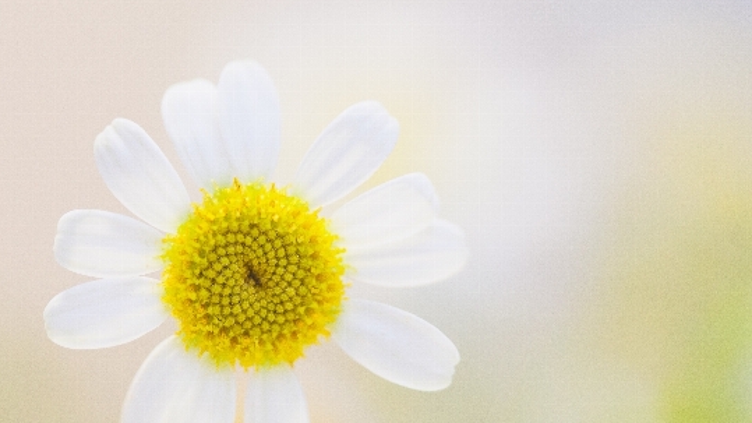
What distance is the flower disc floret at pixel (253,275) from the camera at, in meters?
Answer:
Roughly 0.056 m.
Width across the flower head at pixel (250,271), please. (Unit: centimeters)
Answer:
Around 1.9 cm, I'd say.
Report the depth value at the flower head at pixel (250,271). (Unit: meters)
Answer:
Roughly 0.056 m.
